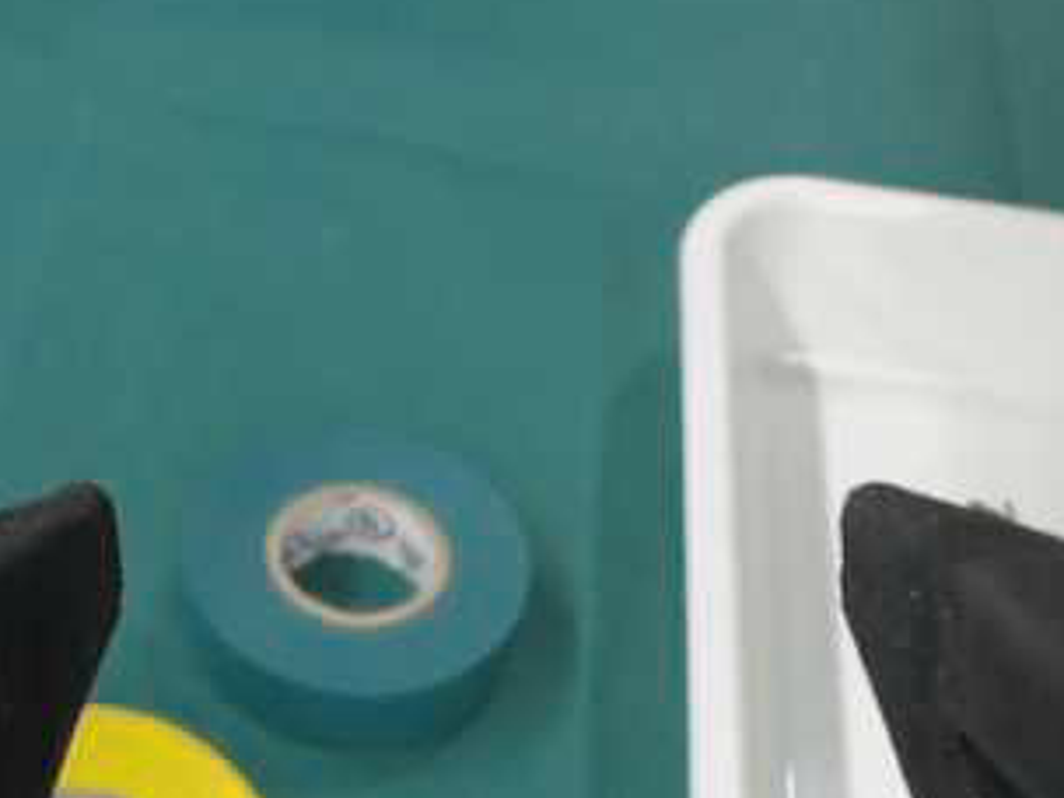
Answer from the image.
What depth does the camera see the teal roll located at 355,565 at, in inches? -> Roughly 18.6 in from the viewpoint.
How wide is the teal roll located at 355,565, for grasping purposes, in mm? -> 67 mm wide.
